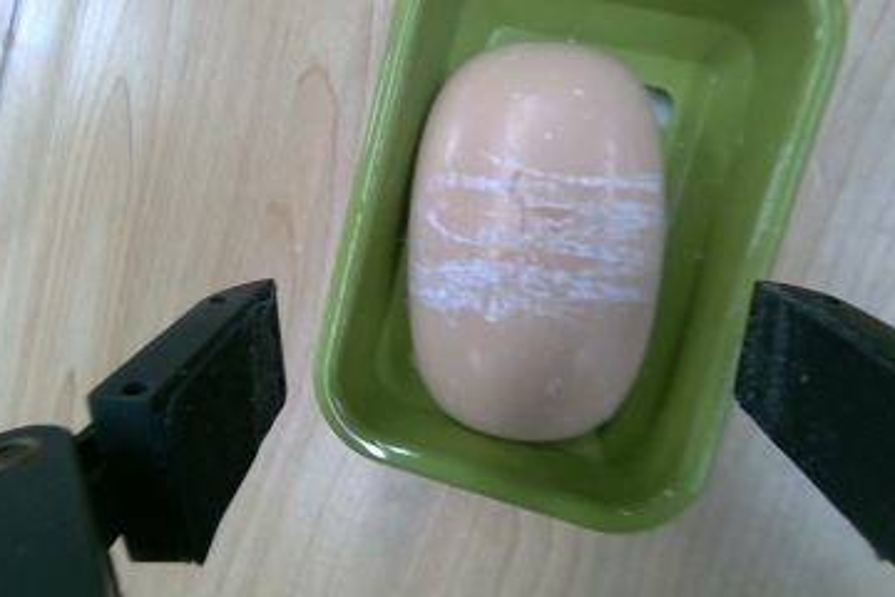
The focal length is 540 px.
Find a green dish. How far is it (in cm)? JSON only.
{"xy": [739, 55], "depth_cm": 12.0}
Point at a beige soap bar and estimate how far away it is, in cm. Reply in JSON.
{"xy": [538, 225], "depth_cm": 11.0}
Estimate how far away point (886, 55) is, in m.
0.132
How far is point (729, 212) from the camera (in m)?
0.118
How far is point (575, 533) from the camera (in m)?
0.154
